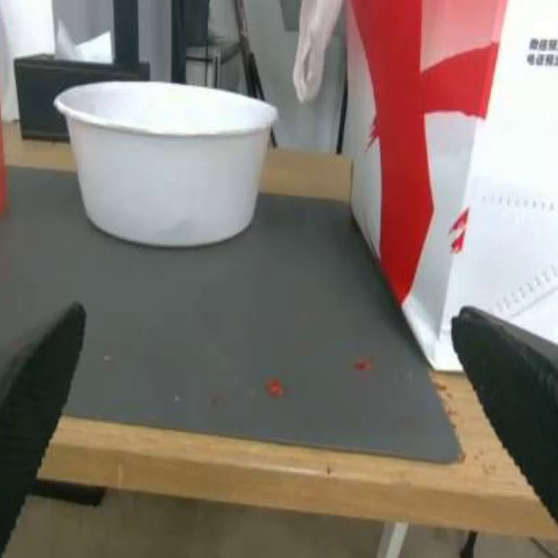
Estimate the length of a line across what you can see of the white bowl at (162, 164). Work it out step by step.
Real span ≈ 18.3 cm
Edge pixels: (74, 155), (260, 174)
Span in the image = sqrt((260 - 74)^2 + (174 - 155)^2) = 187 px
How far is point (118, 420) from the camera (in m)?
0.248
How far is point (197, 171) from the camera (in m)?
0.403
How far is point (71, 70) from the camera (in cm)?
71.0
